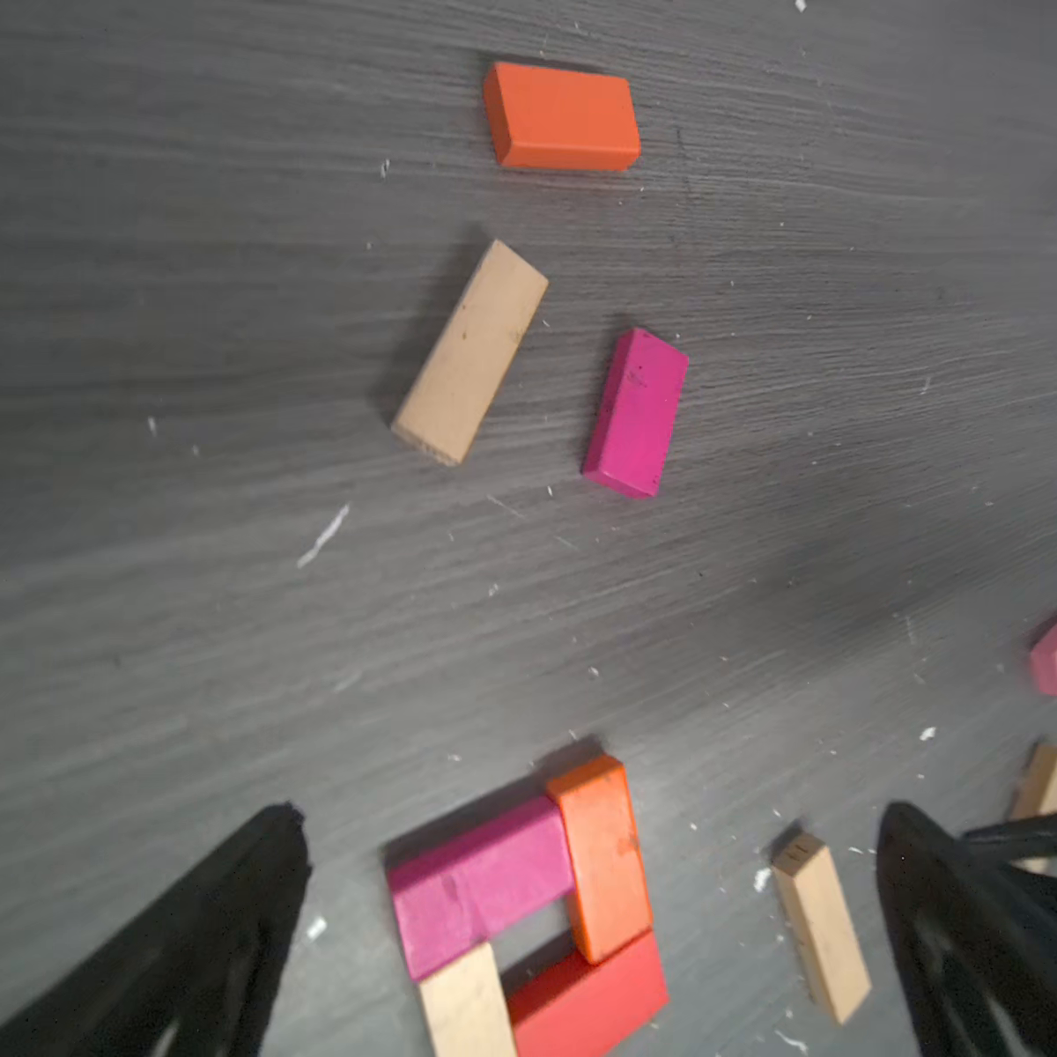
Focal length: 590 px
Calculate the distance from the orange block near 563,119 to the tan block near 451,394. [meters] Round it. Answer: They're about 0.11 m apart.
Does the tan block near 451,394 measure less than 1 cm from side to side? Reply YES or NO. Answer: NO
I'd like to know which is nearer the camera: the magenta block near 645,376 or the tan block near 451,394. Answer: That would be the tan block.
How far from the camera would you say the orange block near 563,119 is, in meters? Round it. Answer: 0.23 m, roughly.
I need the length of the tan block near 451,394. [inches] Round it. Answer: close to 3 in
